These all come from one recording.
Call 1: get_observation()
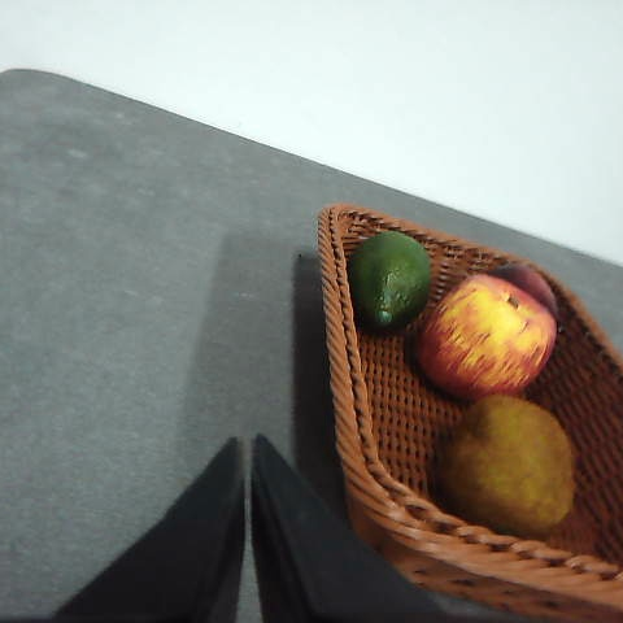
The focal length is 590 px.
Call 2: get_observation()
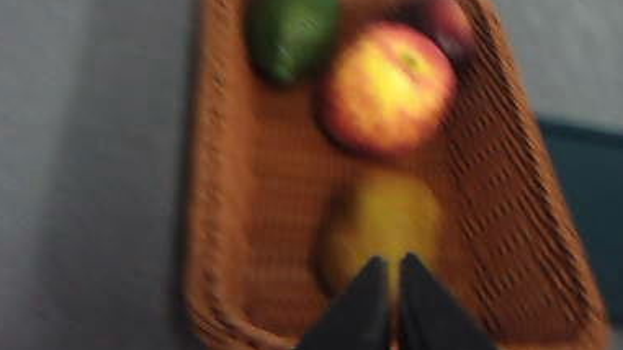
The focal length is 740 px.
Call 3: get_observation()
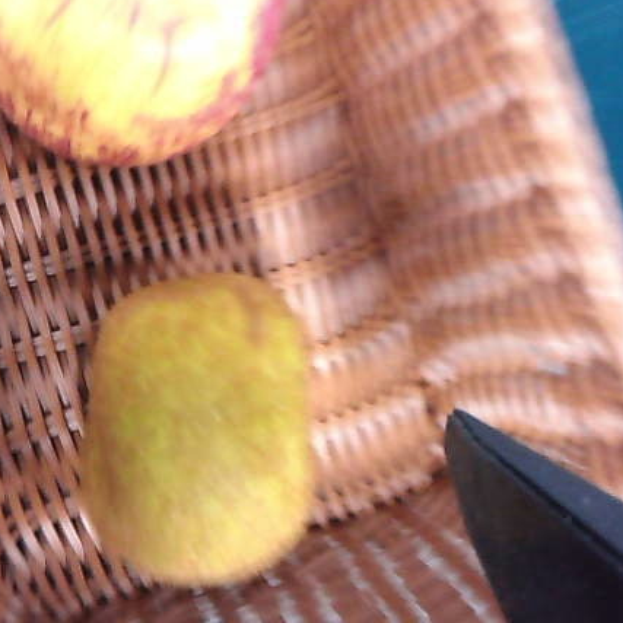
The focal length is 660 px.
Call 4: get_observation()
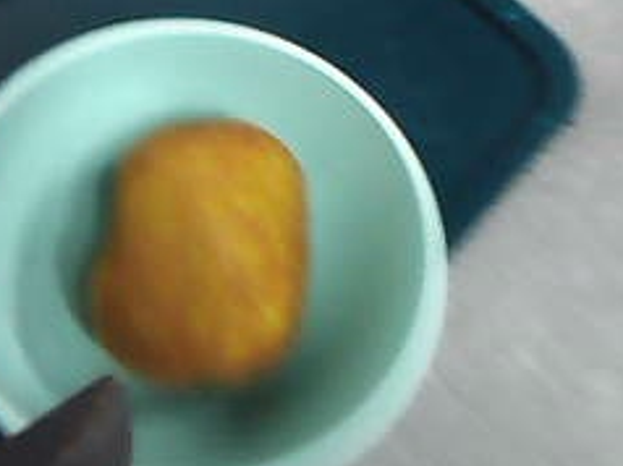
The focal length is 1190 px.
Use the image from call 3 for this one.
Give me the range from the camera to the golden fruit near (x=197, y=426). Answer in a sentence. Seen from the camera, the golden fruit near (x=197, y=426) lies at a depth of 13.7 cm.
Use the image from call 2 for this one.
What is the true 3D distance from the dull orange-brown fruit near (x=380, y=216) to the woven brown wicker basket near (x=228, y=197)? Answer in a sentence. The vector from the dull orange-brown fruit near (x=380, y=216) to the woven brown wicker basket near (x=228, y=197) has a length of 7.1 cm.
